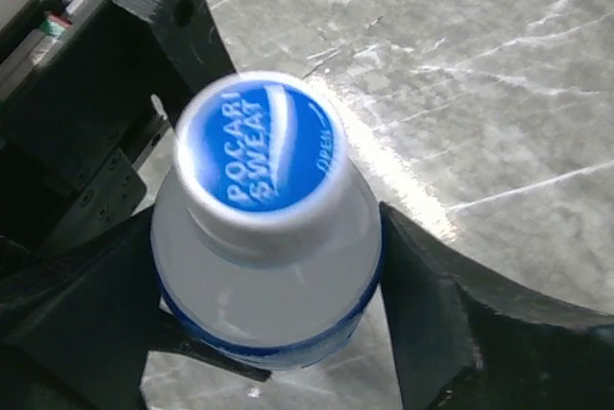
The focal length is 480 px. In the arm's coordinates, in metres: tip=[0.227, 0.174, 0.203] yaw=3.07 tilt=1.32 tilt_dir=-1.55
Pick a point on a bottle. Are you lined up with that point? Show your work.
Bottle: pixel (267, 231)
Going straight down, the gripper lands at: (380, 300)
Gap right in the image ≈ 0.024 m (as if seen from straight overhead; perspective puts the point's pixel left of the landing spot)
Gap up in the image ≈ -0.024 m (as if seen from straight overhead; perspective puts the point's pixel above the landing spot)
Image right, in the arm's axes = (cos(yaw), sin(yaw)) = (cos(3.07), sin(3.07)) = (-0.997, 0.072)
Image up, in the arm's axes = (-sin(yaw), cos(yaw)) = (-0.072, -0.997)
Move = gap right * image right + gap up * image up = 0.024 * (-0.997, 0.072) + (-0.024) * (-0.072, -0.997) = (-0.022, 0.026) m
Goal = tip + move = (0.227, 0.174) + (-0.022, 0.026) = (0.205, 0.200) m
Distance to move = sqrt((-0.022)^2 + 0.026^2) = 0.034 m
Lined up (within 0.02 m)? 0.034 >= 0.02, so no
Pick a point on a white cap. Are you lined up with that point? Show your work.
White cap: pixel (263, 164)
Going straight down, the gripper lands at: (380, 300)
Gap right in the image ≈ 0.025 m (as if seen from straight overhead; perspective puts the point's pixel left of the landing spot)
Gap up in the image ≈ -0.013 m (as if seen from straight overhead; perspective puts the point's pixel above the landing spot)
Image right, in the arm's axes = (cos(yaw), sin(yaw)) = (cos(3.07), sin(3.07)) = (-0.997, 0.072)
Image up, in the arm's axes = (-sin(yaw), cos(yaw)) = (-0.072, -0.997)
Move = gap right * image right + gap up * image up = 0.025 * (-0.997, 0.072) + (-0.013) * (-0.072, -0.997) = (-0.024, 0.015) m
Goal = tip + move = (0.227, 0.174) + (-0.024, 0.015) = (0.203, 0.189) m
Distance to move = sqrt((-0.024)^2 + 0.015^2) = 0.028 m
Lined up (within 0.02 m)? 0.028 >= 0.02, so no
